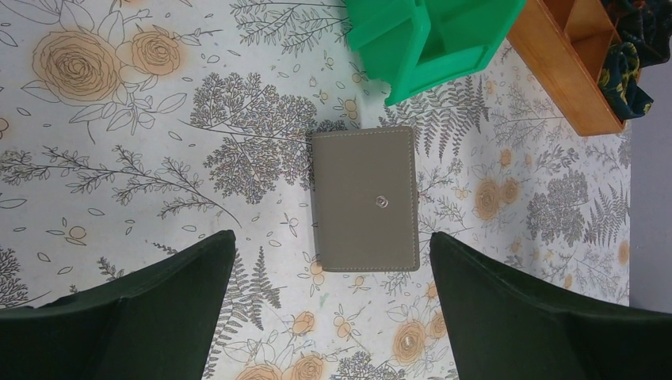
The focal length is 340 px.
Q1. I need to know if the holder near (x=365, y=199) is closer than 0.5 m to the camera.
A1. yes

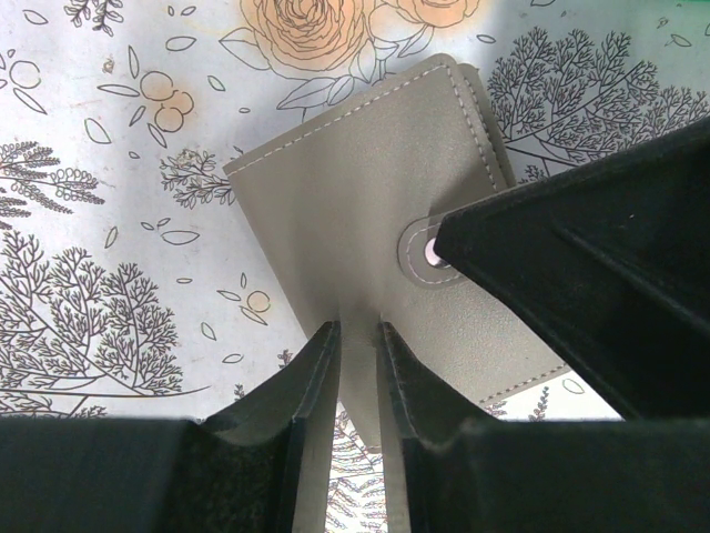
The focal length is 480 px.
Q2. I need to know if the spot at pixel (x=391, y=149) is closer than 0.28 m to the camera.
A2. yes

